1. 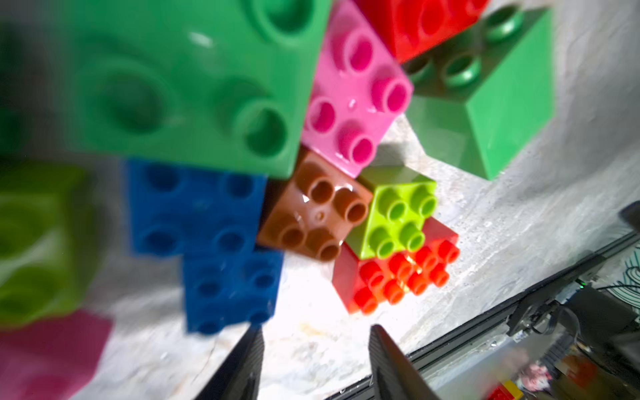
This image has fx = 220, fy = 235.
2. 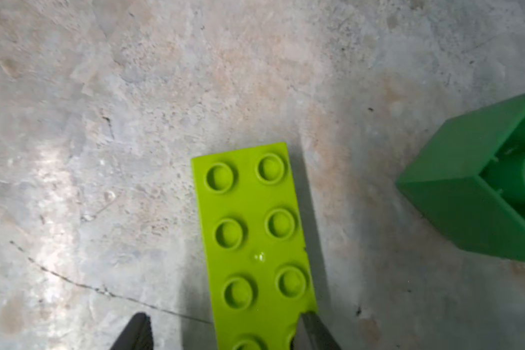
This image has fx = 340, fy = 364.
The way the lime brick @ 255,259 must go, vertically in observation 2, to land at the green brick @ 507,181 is up.
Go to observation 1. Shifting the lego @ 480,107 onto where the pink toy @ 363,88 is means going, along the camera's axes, 3.9 cm to the left, 0.2 cm up and 0.8 cm back.
